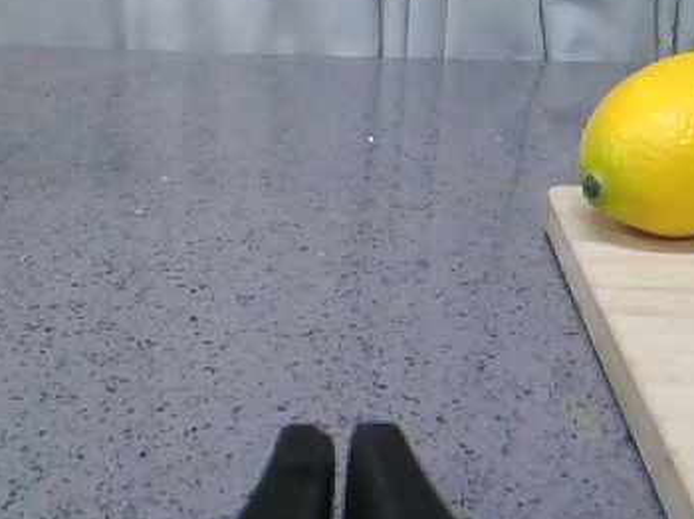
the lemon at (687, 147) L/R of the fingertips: Right.
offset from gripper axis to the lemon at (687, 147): Right by 123 mm / down by 26 mm.
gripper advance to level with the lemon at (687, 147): 229 mm.
